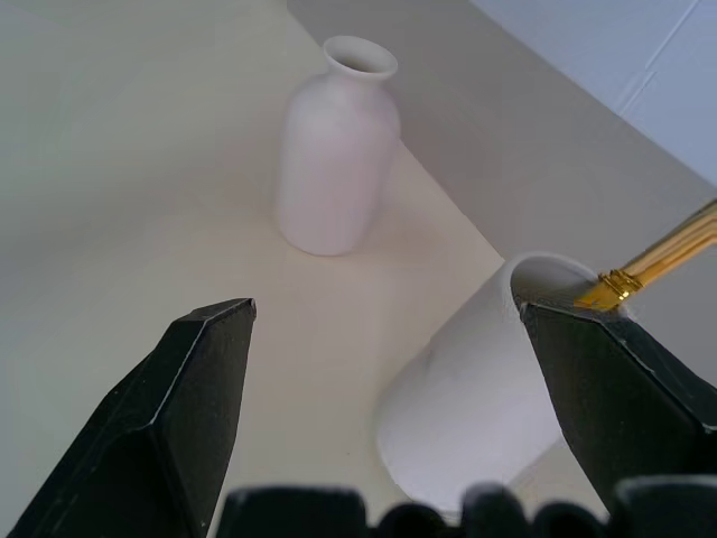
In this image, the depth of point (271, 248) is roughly 34 cm.
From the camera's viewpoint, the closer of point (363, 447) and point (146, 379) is point (146, 379).
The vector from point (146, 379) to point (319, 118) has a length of 23 cm.
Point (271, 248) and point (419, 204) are 15 cm apart.
